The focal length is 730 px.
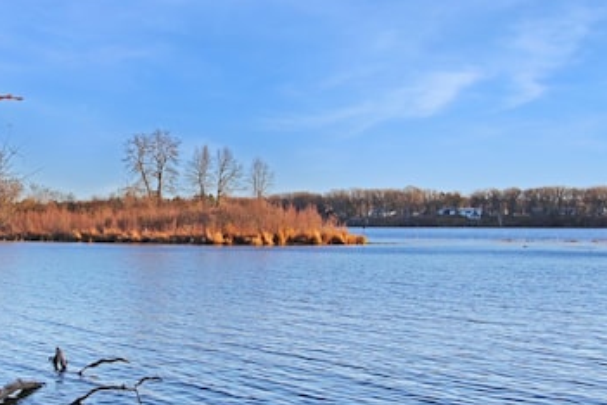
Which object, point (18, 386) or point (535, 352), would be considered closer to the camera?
point (18, 386)

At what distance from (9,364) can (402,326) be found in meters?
10.4

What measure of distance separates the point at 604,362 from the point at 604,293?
14.8 m

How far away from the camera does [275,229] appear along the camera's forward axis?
6467cm

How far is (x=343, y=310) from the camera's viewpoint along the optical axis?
22506mm

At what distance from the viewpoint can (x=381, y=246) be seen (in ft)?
231

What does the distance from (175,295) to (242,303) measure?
3488mm

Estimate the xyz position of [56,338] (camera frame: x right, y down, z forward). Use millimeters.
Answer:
(-5809, 3184, 16500)

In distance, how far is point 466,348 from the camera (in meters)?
16.5

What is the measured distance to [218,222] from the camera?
65.5 meters

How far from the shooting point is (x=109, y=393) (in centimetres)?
1147

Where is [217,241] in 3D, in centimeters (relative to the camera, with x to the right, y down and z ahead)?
(-761, 343, 6380)

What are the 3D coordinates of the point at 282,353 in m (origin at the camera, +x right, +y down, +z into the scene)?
(-0.44, 3.22, 15.42)

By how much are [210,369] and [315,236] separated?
5288 centimetres

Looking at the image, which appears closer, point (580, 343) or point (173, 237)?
point (580, 343)

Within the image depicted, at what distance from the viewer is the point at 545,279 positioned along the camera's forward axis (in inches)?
1407

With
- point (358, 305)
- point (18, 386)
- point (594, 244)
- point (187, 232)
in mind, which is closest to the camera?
point (18, 386)

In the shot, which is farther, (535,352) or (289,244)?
(289,244)

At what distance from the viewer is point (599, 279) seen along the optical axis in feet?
116

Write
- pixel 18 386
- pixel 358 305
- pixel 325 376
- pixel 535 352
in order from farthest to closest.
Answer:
1. pixel 358 305
2. pixel 535 352
3. pixel 325 376
4. pixel 18 386

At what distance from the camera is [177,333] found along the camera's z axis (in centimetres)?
1789

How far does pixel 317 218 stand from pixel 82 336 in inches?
2011

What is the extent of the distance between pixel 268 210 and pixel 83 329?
48.1 m
